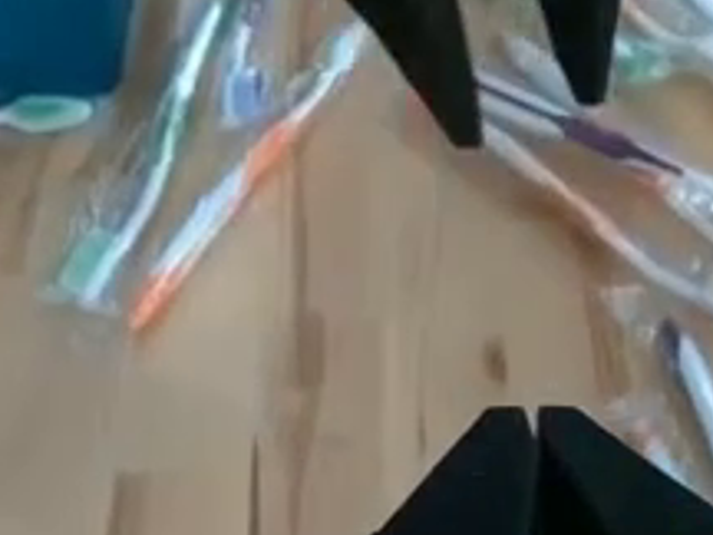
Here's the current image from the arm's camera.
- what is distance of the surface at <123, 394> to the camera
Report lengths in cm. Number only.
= 37.1
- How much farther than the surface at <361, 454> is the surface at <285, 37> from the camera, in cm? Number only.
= 13.1
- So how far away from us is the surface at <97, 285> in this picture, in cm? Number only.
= 39.8
